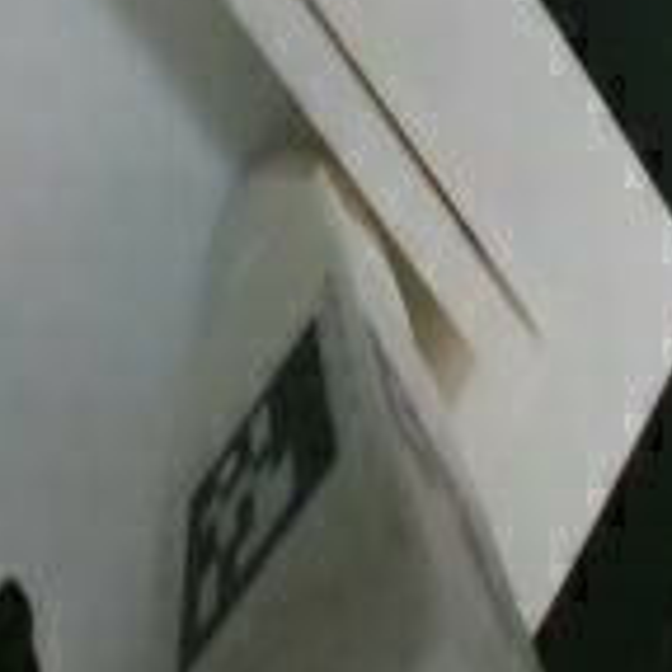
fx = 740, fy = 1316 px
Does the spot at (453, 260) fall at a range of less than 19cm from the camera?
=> yes
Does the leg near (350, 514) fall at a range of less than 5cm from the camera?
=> no
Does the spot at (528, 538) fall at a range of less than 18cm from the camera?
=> yes
